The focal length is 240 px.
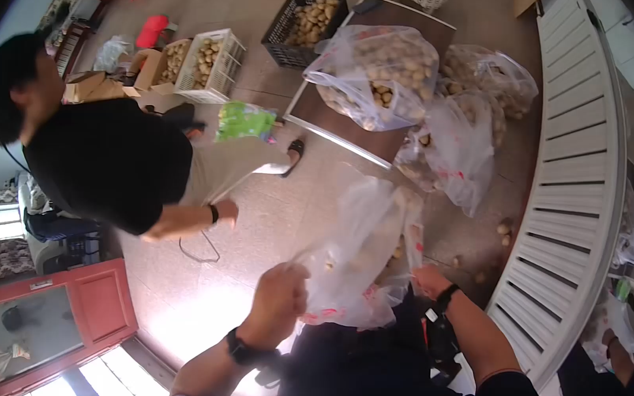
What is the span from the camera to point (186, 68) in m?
1.354

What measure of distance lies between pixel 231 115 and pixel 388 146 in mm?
842

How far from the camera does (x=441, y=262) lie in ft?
4.175

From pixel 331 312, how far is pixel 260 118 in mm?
1064

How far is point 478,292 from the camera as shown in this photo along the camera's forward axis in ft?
3.862

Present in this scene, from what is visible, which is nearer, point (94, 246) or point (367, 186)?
point (367, 186)

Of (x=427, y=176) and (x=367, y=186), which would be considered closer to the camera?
(x=367, y=186)

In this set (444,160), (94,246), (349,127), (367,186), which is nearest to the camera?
(367,186)

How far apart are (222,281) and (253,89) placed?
4.476 feet

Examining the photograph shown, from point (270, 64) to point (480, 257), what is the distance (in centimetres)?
186.9

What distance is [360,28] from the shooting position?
0.892 metres

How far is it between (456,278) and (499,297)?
0.319 meters

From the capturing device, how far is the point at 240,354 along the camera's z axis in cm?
27.7

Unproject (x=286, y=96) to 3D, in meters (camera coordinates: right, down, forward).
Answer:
(-0.186, -0.629, 1.406)

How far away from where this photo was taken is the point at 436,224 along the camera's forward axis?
1.282 meters

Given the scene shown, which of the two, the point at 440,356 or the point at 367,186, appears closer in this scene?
the point at 367,186

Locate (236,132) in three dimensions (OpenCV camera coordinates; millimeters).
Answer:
(-424, -348, 1203)

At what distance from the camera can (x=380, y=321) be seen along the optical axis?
0.525 metres

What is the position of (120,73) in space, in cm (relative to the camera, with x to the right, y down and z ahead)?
(-191.9, -125.9, 154.4)

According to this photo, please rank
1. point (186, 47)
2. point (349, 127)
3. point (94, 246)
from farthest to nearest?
point (94, 246) → point (186, 47) → point (349, 127)

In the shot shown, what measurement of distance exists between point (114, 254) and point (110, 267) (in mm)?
160

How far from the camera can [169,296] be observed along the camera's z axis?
1.687 m

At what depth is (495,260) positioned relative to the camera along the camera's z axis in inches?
47.64
